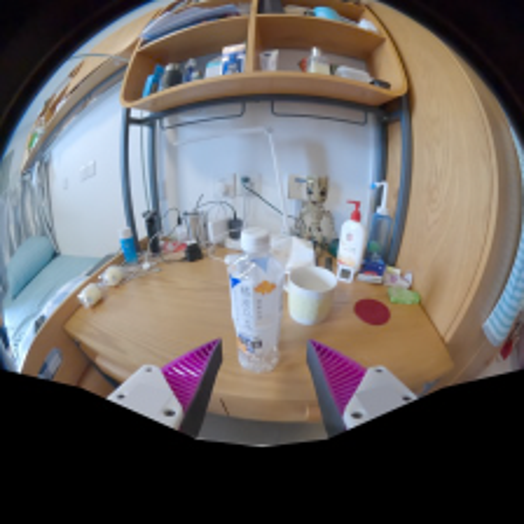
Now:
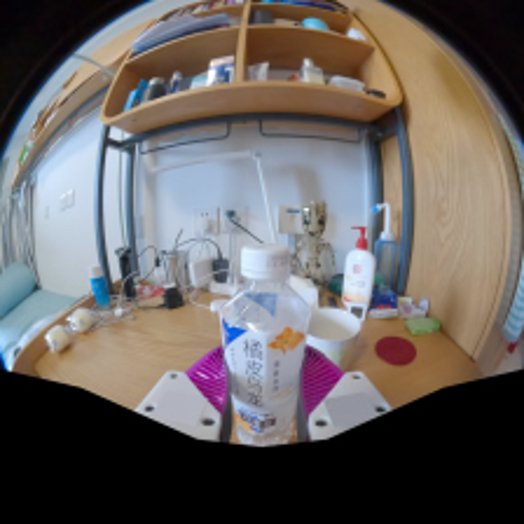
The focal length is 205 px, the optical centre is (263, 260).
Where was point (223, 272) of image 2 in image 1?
[237, 231]
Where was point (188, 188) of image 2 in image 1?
[207, 157]
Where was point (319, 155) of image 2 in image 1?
[328, 131]
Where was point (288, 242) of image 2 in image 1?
[295, 206]
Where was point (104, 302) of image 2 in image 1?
[131, 259]
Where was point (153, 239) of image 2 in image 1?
[175, 202]
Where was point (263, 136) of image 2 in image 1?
[274, 115]
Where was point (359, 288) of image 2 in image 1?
[350, 254]
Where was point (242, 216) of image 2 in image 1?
[255, 182]
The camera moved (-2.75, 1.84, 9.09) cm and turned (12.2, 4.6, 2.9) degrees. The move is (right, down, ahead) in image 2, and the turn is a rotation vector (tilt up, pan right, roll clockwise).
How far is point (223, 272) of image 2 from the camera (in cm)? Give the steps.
Match in image 1: (237, 231)
Lens distortion: small
With the camera's turn undone = (237, 231) rotated by (-12.2, -4.6, -2.9) degrees = (220, 277)
Parallax in y = 277 - 272 = 5 px, too small to triangulate
Depth ≈ 55.5 cm
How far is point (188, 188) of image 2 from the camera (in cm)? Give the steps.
Match in image 1: (207, 157)
Lens distortion: too large to triangulate
Depth ≈ 60.4 cm
